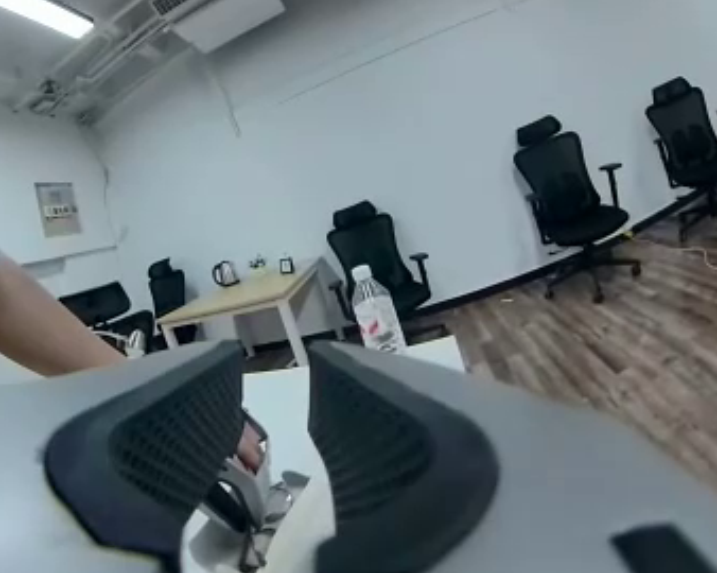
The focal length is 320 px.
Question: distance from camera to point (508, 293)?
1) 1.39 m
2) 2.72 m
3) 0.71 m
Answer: 2

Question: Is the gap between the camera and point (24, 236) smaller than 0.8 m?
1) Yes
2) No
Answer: 2

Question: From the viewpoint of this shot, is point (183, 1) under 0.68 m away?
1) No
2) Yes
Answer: 1

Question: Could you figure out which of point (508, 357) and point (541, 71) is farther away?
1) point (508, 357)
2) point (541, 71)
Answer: 2

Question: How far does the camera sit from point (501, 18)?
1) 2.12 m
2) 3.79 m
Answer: 1

